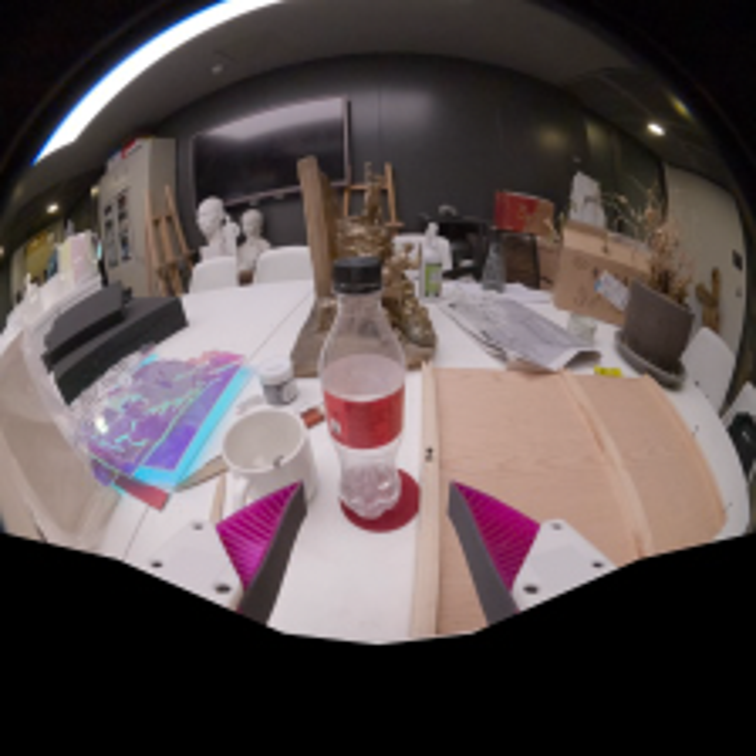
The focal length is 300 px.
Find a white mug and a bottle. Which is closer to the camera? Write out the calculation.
White mug: pixel (264, 450), depth ≈ 31.2 cm
Bottle: pixel (359, 372), depth ≈ 17.9 cm
Compare the depths: 17.9 < 31.2
Answer: bottle
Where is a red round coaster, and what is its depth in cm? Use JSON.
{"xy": [406, 504], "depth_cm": 29.0}
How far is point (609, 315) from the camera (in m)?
0.727
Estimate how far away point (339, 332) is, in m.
0.179
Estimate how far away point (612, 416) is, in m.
0.379
